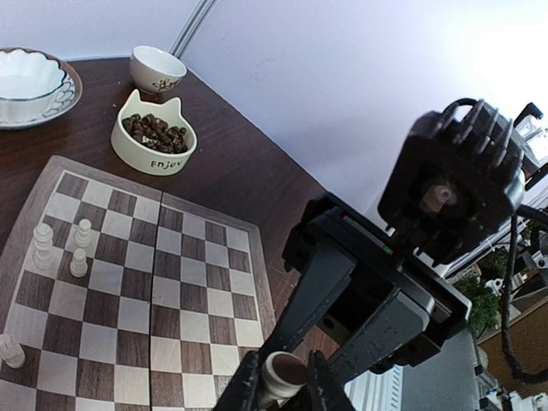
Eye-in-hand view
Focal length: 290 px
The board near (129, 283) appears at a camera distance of 0.23 meters.
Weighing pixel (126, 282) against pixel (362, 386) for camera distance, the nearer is pixel (126, 282).
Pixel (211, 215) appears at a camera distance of 0.36 meters.
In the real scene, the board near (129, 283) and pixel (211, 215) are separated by 0.15 meters, point to point.
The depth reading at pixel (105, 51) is 0.49 meters.
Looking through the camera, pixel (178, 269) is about 0.28 meters away.
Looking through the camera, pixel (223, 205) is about 0.43 meters away.
